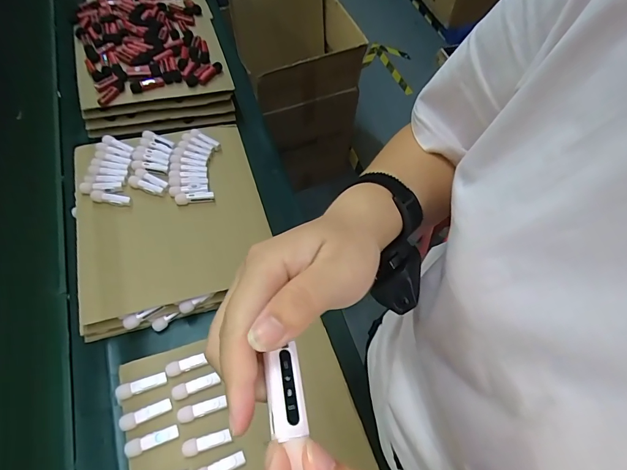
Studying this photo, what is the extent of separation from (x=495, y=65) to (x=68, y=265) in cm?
66.5

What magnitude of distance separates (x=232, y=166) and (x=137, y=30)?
0.40 m

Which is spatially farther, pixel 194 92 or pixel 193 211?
pixel 194 92

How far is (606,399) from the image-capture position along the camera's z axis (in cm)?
17.7

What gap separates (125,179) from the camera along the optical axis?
25.95 inches

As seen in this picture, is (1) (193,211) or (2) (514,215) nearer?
(2) (514,215)

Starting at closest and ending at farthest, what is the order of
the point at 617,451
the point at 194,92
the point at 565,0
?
the point at 617,451 → the point at 565,0 → the point at 194,92

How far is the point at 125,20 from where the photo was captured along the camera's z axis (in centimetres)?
82.5

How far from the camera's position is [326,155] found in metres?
1.67

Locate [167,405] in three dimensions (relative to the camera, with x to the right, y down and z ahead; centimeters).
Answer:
(-19.4, 22.5, 50.7)

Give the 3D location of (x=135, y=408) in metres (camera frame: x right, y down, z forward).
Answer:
(-0.236, 0.229, 0.506)

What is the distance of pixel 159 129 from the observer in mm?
803

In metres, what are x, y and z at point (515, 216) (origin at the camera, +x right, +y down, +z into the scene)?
(0.112, -0.011, 0.220)

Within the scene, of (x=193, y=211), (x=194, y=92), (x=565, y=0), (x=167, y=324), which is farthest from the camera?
(x=194, y=92)

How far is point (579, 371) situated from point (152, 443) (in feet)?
1.58

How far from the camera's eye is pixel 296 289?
0.18 metres

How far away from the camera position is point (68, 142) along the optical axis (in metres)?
0.76

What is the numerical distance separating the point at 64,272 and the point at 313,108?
2.938 feet

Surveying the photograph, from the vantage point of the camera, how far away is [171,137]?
0.72m

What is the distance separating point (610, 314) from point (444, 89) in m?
0.20

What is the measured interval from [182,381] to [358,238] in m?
0.43

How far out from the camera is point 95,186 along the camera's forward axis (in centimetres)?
63.8

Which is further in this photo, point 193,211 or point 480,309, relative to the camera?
point 193,211
